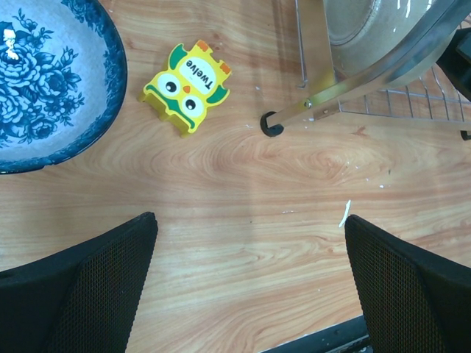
What's the remaining forward stroke to the yellow owl block? No need to be exact. Don't use digits.
Five inches.

How far ahead along the tool axis is the blue floral bowl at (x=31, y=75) from the TCP? No need to be exact. Don't use digits.
Four inches.

Estimate the left/right move needed to align the gripper with the blue floral bowl. No need to be exact. Don't use digits.
Five inches to the left.

Align with the yellow owl block: left or right?
Left.

